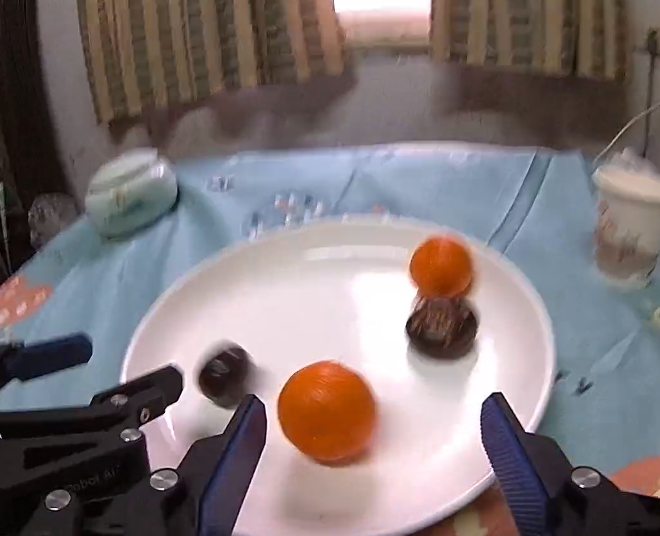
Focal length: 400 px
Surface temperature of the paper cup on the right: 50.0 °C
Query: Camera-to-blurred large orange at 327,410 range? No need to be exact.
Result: around 16 cm
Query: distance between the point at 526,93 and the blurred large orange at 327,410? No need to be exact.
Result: around 96 cm
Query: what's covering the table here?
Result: The table is covered with a light blue patterned cloth.
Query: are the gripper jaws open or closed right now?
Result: The gripper is open.
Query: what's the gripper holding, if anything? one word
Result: Nothing
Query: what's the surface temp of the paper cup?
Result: The paper cup's surface temperature is 50.0 °C.
